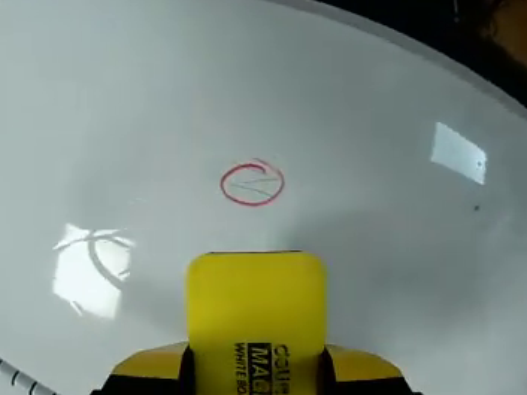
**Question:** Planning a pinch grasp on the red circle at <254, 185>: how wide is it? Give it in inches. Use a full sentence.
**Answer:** A gripper closing on the red circle at <254, 185> needs an opening of about 1.6 inches.

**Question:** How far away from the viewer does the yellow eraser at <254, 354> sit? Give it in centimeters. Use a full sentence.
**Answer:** The distance between the lens and the yellow eraser at <254, 354> is 9.5 centimeters.

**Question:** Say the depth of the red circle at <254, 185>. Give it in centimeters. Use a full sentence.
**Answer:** Looking through the camera, the red circle at <254, 185> is about 19.7 centimeters away.

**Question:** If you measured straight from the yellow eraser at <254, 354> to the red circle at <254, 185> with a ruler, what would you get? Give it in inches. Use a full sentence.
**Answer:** The distance separating the yellow eraser at <254, 354> and the red circle at <254, 185> is roughly 4.7 inches.

